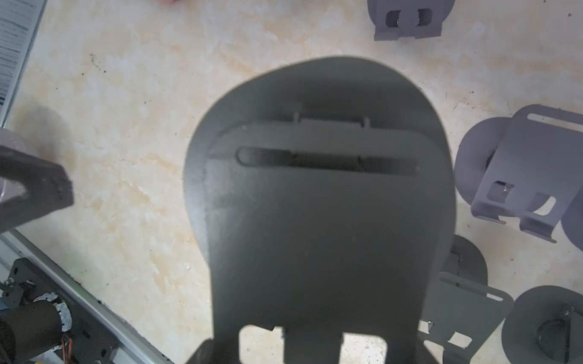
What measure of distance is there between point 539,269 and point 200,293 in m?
0.35

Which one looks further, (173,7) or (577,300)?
(173,7)

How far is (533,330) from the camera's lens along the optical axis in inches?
9.34

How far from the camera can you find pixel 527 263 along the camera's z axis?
0.24m

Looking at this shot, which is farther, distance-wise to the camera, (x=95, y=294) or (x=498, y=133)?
(x=95, y=294)

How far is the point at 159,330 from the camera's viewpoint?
0.38m

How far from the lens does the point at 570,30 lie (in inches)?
8.89

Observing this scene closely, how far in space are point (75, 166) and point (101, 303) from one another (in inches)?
7.02

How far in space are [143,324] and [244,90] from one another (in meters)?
0.41

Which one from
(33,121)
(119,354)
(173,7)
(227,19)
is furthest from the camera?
(33,121)

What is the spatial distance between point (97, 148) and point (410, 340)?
0.45 m

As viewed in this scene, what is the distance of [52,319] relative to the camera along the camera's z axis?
1.281 ft

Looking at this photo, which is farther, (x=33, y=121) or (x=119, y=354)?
(x=33, y=121)

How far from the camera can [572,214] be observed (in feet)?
0.74

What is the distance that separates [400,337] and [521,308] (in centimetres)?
24.9

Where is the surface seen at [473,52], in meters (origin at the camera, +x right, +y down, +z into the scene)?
(0.169, -0.112, 0.252)

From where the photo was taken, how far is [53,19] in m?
0.43

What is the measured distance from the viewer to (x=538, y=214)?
0.20m

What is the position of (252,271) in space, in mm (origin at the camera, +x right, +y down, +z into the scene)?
(-10, 22, 75)

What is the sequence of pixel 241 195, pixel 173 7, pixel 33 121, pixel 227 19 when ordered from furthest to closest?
pixel 33 121 > pixel 173 7 > pixel 227 19 > pixel 241 195

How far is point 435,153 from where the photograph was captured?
0.07 m

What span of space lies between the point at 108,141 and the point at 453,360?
0.45 meters

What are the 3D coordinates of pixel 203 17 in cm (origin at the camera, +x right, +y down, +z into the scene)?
(-10.3, -18.2, 34.7)
